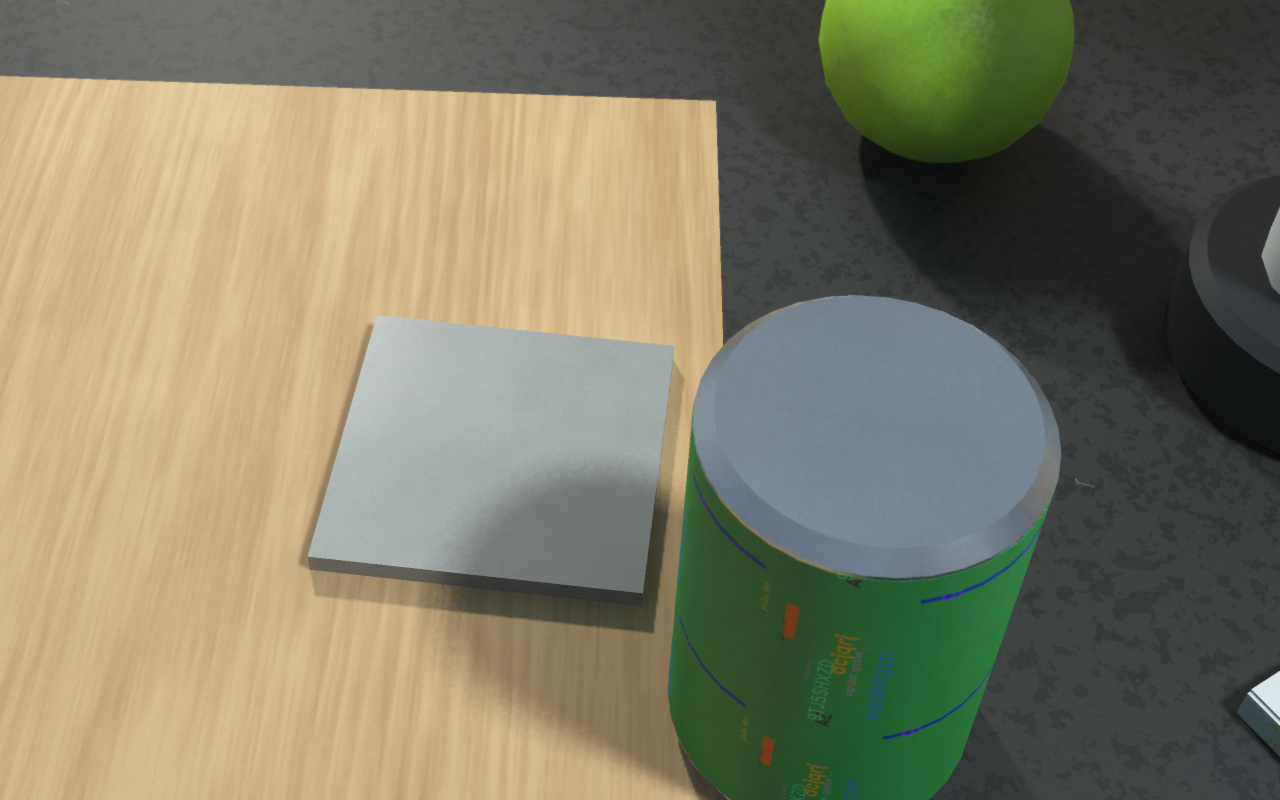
Input: In the real world, how wide is the tile?
Output: 8.6 cm.
Input: Which is nearer to us in this shot, the can or the tile?
Output: The can.
